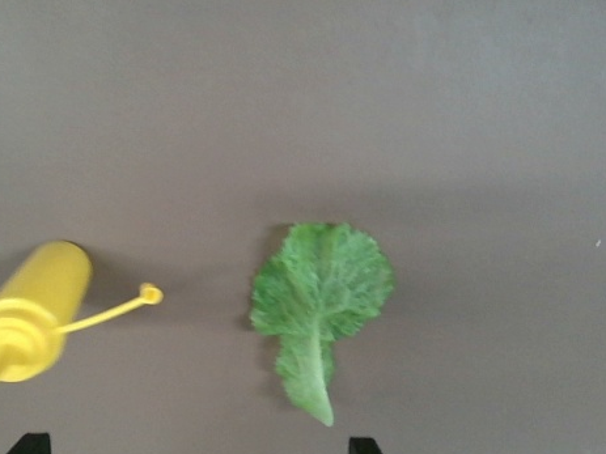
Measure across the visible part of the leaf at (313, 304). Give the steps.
Actual span ≈ 14.0 cm
Edge pixels: (281, 377), (349, 226)
Apparent span = √((349 - 281)² + (377 - 226)²) = 166 px
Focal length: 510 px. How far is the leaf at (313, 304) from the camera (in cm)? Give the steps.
Distance = focal length × actual span / apparent span = 510 × 14.0 / 166 = 43.0 cm
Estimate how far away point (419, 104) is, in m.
0.40
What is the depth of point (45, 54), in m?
0.36
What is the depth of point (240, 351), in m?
0.45
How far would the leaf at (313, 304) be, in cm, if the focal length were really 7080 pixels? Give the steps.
Distance = focal length × actual span / apparent span = 7080 × 14.0 / 166 = 597.1 cm
